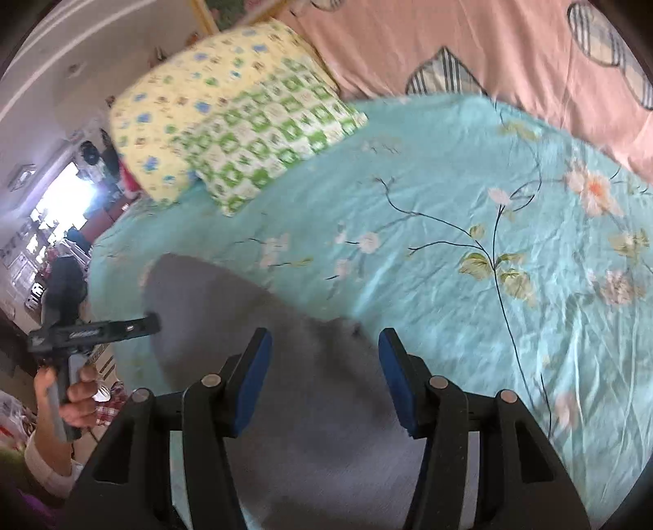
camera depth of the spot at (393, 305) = 21.1 cm
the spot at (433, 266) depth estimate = 22.1 cm
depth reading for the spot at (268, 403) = 16.5 cm
